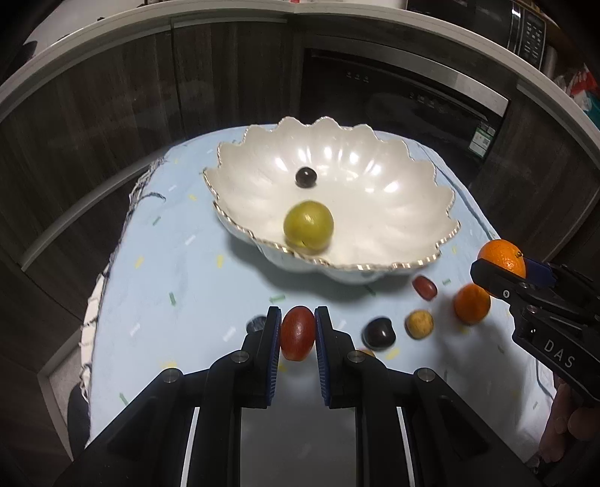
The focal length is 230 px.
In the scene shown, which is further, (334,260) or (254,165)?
(254,165)

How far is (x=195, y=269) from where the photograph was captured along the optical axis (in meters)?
0.218

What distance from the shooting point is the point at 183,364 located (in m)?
0.162

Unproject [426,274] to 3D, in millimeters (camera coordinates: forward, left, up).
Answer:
(231, -148, -21)

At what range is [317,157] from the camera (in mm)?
323

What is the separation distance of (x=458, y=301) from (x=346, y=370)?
19.6 centimetres

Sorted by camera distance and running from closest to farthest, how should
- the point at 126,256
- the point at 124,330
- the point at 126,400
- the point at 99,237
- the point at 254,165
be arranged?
the point at 126,400 → the point at 124,330 → the point at 126,256 → the point at 254,165 → the point at 99,237

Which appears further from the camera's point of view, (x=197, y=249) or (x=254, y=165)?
(x=254, y=165)

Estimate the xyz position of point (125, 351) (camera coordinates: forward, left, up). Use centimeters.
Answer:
(15.6, 15.7, -8.9)

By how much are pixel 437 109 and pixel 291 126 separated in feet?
1.247

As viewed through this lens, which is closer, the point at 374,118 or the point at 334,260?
the point at 334,260

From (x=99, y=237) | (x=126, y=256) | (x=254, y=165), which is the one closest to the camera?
(x=126, y=256)

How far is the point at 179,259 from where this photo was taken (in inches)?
8.77

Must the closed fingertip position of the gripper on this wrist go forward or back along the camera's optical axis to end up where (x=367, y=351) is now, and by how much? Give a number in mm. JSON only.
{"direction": "forward", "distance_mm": 36}

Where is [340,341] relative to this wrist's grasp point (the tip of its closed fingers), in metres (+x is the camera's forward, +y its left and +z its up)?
(-0.044, -0.018, 0.000)

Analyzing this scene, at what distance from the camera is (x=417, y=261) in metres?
0.160

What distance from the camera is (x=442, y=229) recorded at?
0.666ft

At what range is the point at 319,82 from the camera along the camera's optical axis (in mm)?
550

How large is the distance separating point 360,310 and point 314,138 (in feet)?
0.851

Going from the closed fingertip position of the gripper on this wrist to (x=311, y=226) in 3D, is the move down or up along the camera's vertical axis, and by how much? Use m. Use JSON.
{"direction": "up", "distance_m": 0.061}

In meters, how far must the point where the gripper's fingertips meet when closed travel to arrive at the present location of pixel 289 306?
0.075

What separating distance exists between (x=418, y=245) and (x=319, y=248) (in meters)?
0.108

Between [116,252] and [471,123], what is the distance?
0.694 metres

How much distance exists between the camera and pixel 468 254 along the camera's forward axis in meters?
0.249

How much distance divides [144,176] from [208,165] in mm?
122

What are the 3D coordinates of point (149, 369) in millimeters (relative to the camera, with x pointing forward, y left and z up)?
(153, 127, -99)

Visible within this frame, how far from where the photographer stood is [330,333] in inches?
3.61
